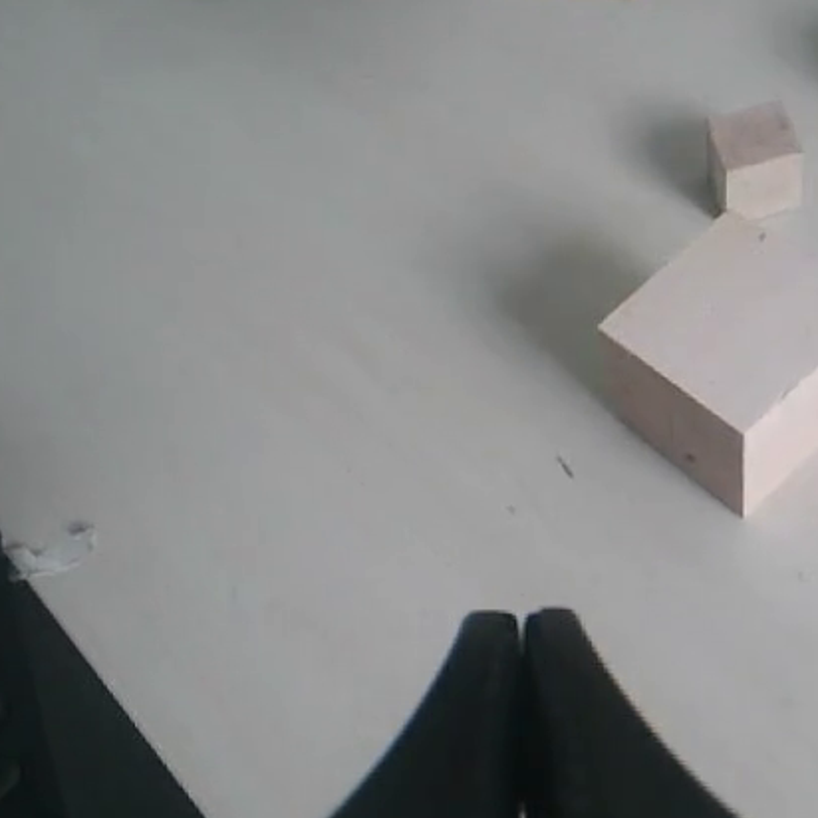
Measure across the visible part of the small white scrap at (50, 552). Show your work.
True size ≈ 4.3 cm
Edge pixels: (12, 565), (95, 538)
Apparent size = sqrt((95 - 12)^2 + (565 - 538)^2) = 87 px
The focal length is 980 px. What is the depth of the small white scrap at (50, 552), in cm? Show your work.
Distance from the camera = focal length * true size / apparent size = 980 * 4.3 / 87 = 48.4 cm
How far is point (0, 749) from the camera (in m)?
0.530
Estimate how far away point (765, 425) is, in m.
0.371
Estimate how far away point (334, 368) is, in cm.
51.7
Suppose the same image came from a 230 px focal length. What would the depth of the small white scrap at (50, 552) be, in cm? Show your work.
Distance from the camera = focal length * true size / apparent size = 230 * 4.3 / 87 = 11.4 cm
